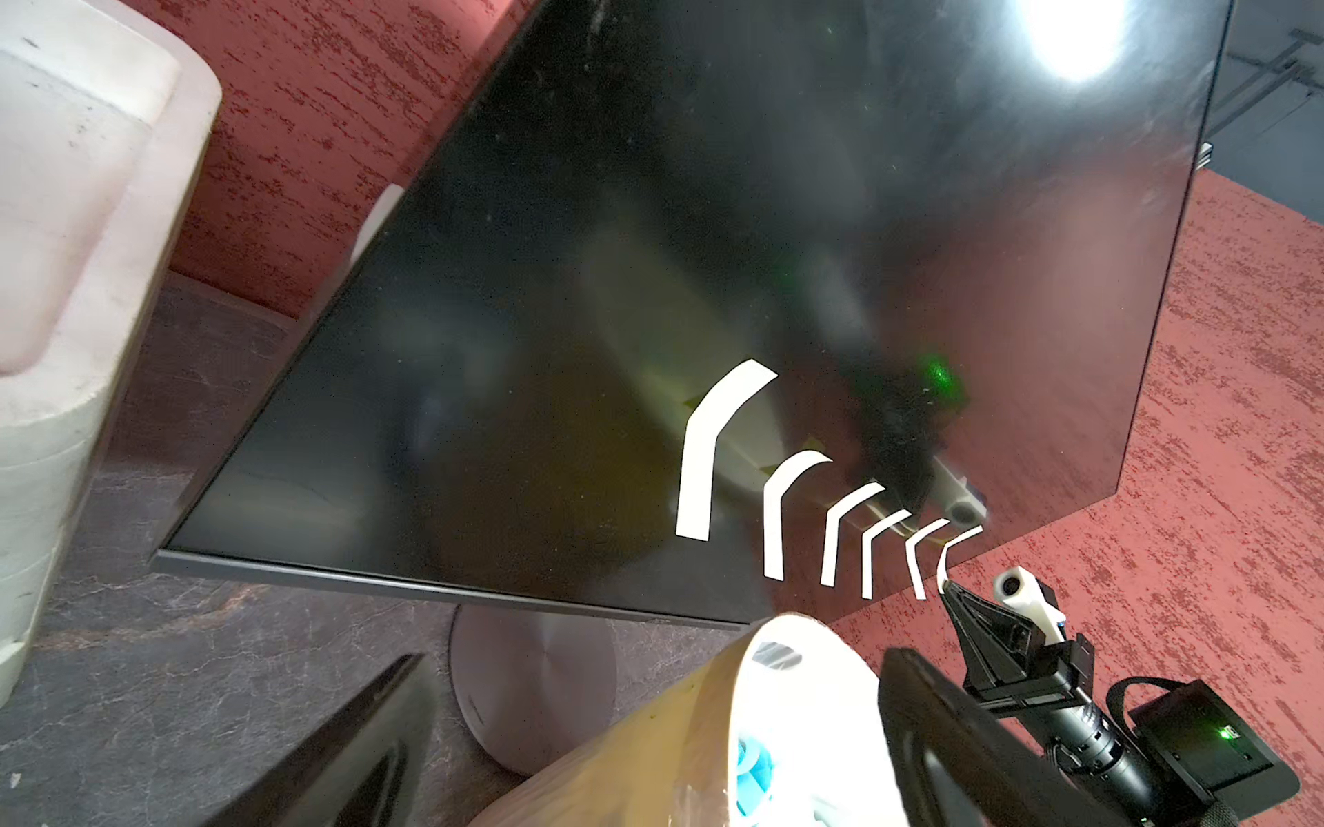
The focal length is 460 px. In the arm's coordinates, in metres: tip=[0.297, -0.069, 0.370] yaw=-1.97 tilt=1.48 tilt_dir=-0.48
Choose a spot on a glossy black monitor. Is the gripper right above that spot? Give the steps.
Glossy black monitor: at (848, 211)
Where the gripper would land: below the image
Offset right in the image ≈ -0.006 m
Offset up in the image ≈ 0.089 m
Image right, in the arm's axes = (cos(yaw), sin(yaw)) = (cos(-1.97), sin(-1.97)) = (-0.389, -0.921)
Image up, in the arm's axes = (-sin(yaw), cos(yaw)) = (0.921, -0.389)
Move = offset right * image right + offset up * image up = -0.006 * (-0.389, -0.921) + 0.089 * (0.921, -0.389) = (0.084, -0.029) m
New position = tip + move = (0.297, -0.069) + (0.084, -0.029) = (0.381, -0.098) m
Distance to move = sqrt(0.084^2 + (-0.029)^2) = 0.089 m
Lined up (within 0.02 m)? 0.089 >= 0.02, so no
